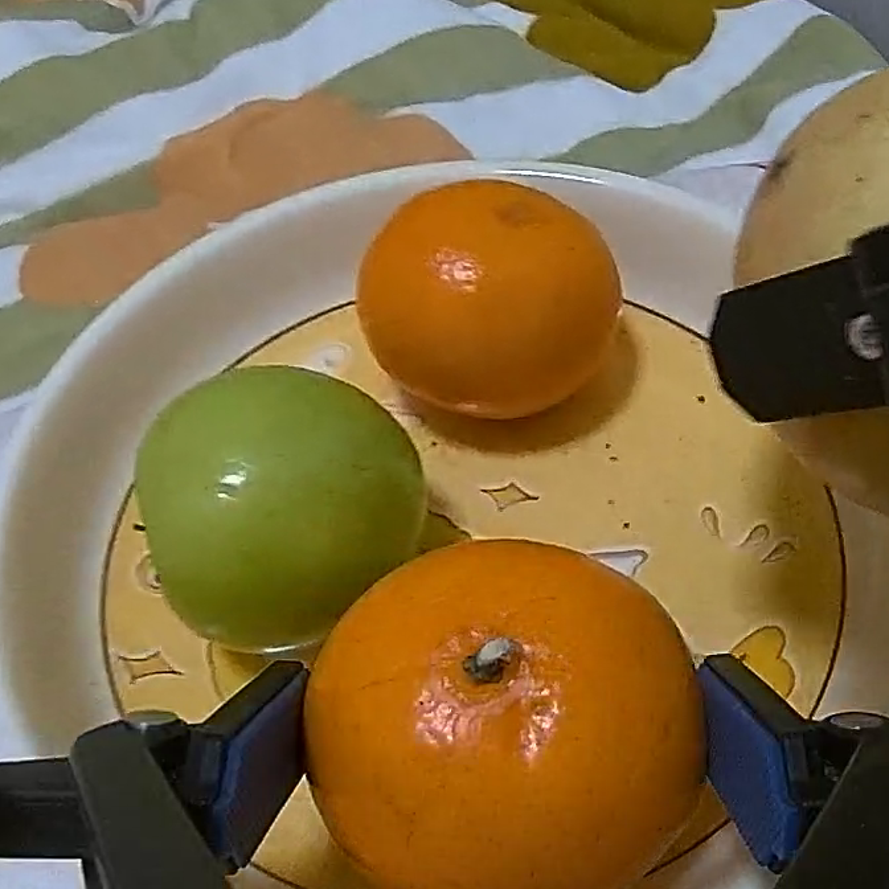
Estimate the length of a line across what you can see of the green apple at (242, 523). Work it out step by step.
Physical size ≈ 5.3 cm
Edges: (160, 592), (384, 407)
Size in pixels = √((384 - 160)² + (592 - 407)²) = 291 px
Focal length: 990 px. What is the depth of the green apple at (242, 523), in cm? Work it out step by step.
Distance from the camera = focal length · physical size / size in pixels = 990 · 5.3 / 291 = 18.0 cm
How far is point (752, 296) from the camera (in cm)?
11.3
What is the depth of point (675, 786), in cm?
12.6
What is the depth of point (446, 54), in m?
0.633
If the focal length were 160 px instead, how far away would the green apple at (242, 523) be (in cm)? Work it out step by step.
Distance from the camera = focal length · physical size / size in pixels = 160 · 5.3 / 291 = 2.9 cm
